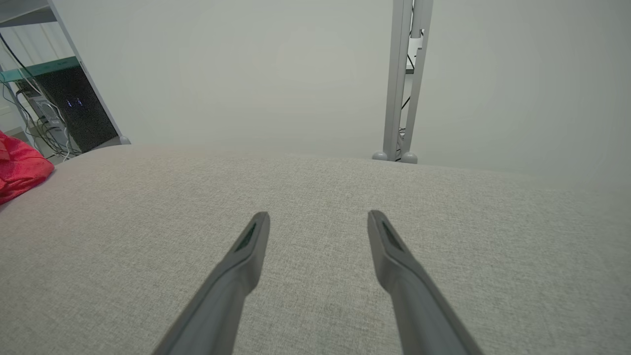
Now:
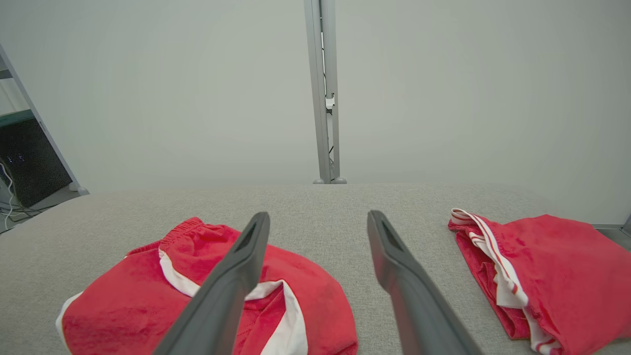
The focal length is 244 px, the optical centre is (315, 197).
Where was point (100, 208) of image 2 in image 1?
[113, 165]
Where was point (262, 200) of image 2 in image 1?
[307, 180]
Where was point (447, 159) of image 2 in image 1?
[575, 144]
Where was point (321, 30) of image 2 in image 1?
out of view
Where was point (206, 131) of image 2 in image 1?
[249, 81]
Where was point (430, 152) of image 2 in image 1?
[551, 132]
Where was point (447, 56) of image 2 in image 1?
out of view
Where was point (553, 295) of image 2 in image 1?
out of view
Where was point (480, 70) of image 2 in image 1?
out of view
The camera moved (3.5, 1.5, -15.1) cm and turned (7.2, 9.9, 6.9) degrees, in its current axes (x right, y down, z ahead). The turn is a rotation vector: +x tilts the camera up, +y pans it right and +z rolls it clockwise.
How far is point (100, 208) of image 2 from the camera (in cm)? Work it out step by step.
Match in image 1: (113, 165)
Lens distortion: small
Without the rotation = (113, 165) rotated by (-7.2, -9.9, -6.9) degrees = (29, 225)
Parallax in x = 29 − 100 = -71 px
Pixels from centre = 29 − 315 = -286 px
Depth = (focal length × move right − pixels from centre × move ahead) / parallax = (244 × 3.5 − (-286) × (-15.1)) / (-71) = (854 − 4318.6) / (-71) = -3464.6 / (-71) = 48.8 cm
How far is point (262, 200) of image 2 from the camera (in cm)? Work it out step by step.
Match in image 1: (307, 180)
Lens distortion: small
Without the rotation = (307, 180) rotated by (-7.2, -9.9, -6.9) degrees = (264, 214)
Parallax in y = 214 − 200 = 14 px
Pixels from centre = 214 − 197 = 17 px
Depth = (focal length × move down − pixels from centre × move ahead) / parallax = (244 × 1.5 − 17 × (-15.1)) / 14 = (366 − (-256.7)) / 14 = 622.7 / 14 = 44.5 cm
